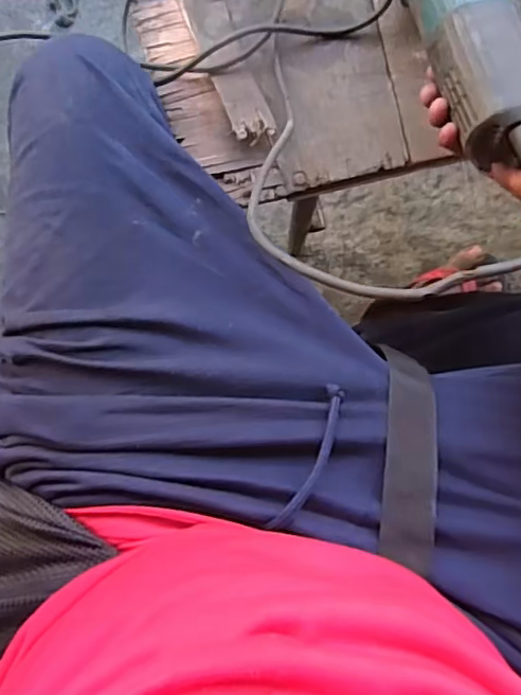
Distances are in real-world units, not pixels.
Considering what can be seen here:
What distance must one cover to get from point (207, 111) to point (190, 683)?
42.9 centimetres

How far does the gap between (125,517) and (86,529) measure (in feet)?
0.088

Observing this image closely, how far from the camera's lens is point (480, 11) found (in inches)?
15.92

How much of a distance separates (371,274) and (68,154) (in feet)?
1.875

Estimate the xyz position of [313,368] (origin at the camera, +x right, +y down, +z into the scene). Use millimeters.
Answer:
(35, 12, 428)

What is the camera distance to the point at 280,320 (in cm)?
43.3

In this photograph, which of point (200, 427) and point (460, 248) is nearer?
point (200, 427)

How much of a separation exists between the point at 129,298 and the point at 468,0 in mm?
305

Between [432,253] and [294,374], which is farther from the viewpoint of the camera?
[432,253]

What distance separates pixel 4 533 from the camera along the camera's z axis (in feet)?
1.312

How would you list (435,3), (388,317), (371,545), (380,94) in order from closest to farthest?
1. (371,545)
2. (435,3)
3. (380,94)
4. (388,317)

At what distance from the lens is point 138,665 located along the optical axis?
0.256m

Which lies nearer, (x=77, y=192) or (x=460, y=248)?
(x=77, y=192)

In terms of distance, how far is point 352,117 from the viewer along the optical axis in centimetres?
49.8

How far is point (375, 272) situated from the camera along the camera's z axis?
89.9 cm

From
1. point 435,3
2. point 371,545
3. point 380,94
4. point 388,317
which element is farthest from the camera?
point 388,317

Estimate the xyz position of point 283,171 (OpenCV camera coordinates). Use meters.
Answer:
(0.018, -0.151, 0.509)

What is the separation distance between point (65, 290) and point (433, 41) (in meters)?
0.308

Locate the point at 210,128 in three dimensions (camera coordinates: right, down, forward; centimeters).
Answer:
(-4.4, -19.1, 51.0)

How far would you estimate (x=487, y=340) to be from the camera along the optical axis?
653mm

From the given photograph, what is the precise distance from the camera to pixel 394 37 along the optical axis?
19.72 inches

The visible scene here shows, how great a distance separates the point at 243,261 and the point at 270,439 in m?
0.128

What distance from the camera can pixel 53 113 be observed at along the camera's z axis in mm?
417
